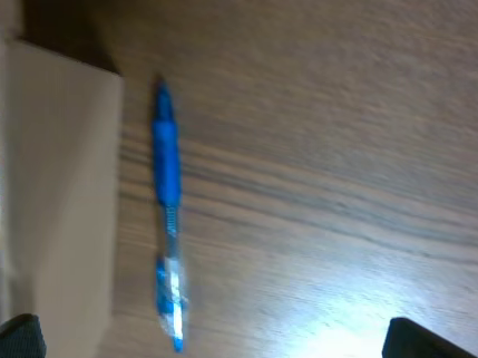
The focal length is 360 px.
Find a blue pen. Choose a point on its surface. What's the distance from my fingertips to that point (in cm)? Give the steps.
Where the fingertips would meet: pixel (214, 332), depth ≈ 9.5 cm
Blue pen: pixel (172, 297), depth ≈ 20.1 cm
Ahead = object depth − fingertip depth = 20.1 − 9.5 = 10.6 cm
Right of the fingertips ≈ -2.4 cm
Down from the fingertips ≈ 1.9 cm
Distance = √(ahead² + right² + down²) = √(10.6² + (-2.4)² + 1.9²) = 11.0 cm
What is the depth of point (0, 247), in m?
0.090
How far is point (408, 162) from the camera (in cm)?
18.5
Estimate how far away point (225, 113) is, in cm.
17.9
